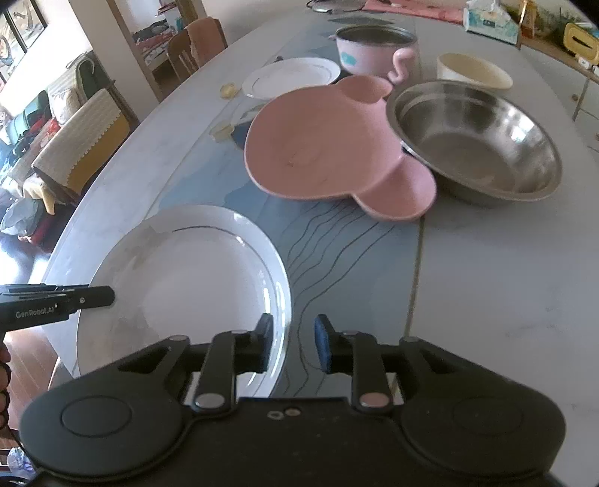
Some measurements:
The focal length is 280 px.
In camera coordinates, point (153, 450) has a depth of 0.037m.
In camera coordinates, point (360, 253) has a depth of 0.225m.
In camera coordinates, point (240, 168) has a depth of 0.305m.
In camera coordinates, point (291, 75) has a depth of 0.407m.
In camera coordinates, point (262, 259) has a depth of 0.182m.
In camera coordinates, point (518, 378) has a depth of 0.146m.
